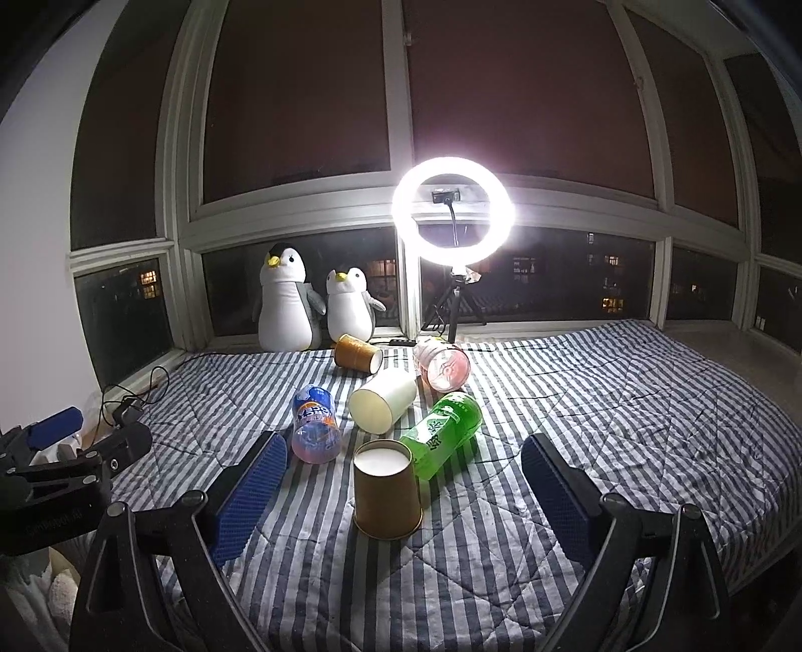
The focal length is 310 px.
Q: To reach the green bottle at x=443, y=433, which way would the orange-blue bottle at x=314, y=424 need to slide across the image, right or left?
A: right
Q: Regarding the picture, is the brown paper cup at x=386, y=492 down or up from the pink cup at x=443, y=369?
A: down
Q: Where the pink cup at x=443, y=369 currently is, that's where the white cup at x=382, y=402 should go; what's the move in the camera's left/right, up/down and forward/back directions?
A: right 10.0 cm, then up 3.9 cm, then forward 11.0 cm
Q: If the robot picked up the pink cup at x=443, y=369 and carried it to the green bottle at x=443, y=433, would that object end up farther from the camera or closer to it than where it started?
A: closer
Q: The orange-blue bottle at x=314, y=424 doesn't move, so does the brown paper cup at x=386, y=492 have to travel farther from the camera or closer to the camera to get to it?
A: farther
